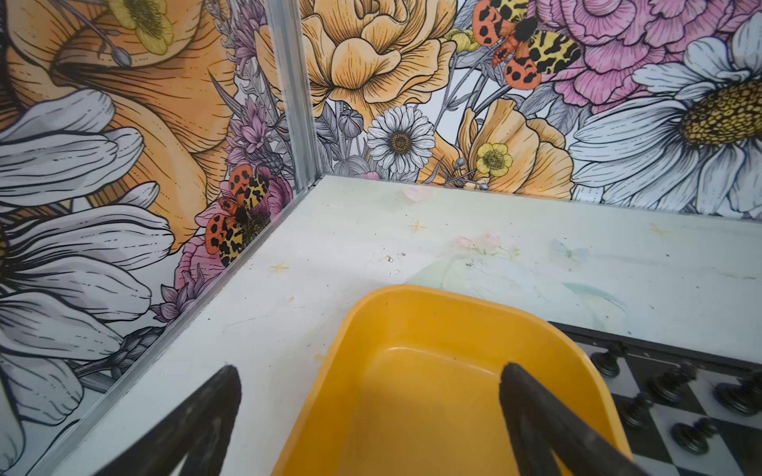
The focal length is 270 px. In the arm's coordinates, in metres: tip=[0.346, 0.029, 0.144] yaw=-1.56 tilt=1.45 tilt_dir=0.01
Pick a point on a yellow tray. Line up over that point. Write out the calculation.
Yellow tray: pixel (400, 412)
Where the gripper would land: below the picture
Error right in the picture ≈ 0.020 m
Error up in the picture ≈ 0.044 m
Picture right, in the arm's axes = (cos(yaw), sin(yaw)) = (cos(-1.56), sin(-1.56)) = (0.011, -1.000)
Picture up, in the arm's axes = (-sin(yaw), cos(yaw)) = (1.000, 0.011)
Move = error right * picture right + error up * picture up = 0.020 * (0.011, -1.000) + 0.044 * (1.000, 0.011) = (0.044, -0.020) m
Goal = tip + move = (0.346, 0.029) + (0.044, -0.020) = (0.390, 0.009) m
Length of the move = sqrt(0.044^2 + (-0.020)^2) = 0.048 m
Lined up already (within 0.02 m)? 0.048 >= 0.02, so no
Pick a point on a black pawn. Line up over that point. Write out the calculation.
Black pawn: pixel (689, 435)
Where the gripper would land: below the picture
Error right in the picture ≈ 0.199 m
Error up in the picture ≈ 0.020 m
Picture right, in the arm's axes = (cos(yaw), sin(yaw)) = (cos(-1.56), sin(-1.56)) = (0.011, -1.000)
Picture up, in the arm's axes = (-sin(yaw), cos(yaw)) = (1.000, 0.011)
Move = error right * picture right + error up * picture up = 0.199 * (0.011, -1.000) + 0.020 * (1.000, 0.011) = (0.022, -0.199) m
Goal = tip + move = (0.346, 0.029) + (0.022, -0.199) = (0.368, -0.170) m
Length of the move = sqrt(0.022^2 + (-0.199)^2) = 0.200 m
Lined up already (within 0.02 m)? 0.200 >= 0.02, so no
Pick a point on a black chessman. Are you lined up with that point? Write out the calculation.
Black chessman: pixel (668, 384)
Where the gripper would land: below the picture
Error right in the picture ≈ 0.215 m
Error up in the picture ≈ 0.049 m
Picture right, in the arm's axes = (cos(yaw), sin(yaw)) = (cos(-1.56), sin(-1.56)) = (0.011, -1.000)
Picture up, in the arm's axes = (-sin(yaw), cos(yaw)) = (1.000, 0.011)
Move = error right * picture right + error up * picture up = 0.215 * (0.011, -1.000) + 0.049 * (1.000, 0.011) = (0.051, -0.214) m
Goal = tip + move = (0.346, 0.029) + (0.051, -0.214) = (0.397, -0.185) m
Length of the move = sqrt(0.051^2 + (-0.214)^2) = 0.220 m
Lined up (within 0.02 m)? 0.220 >= 0.02, so no
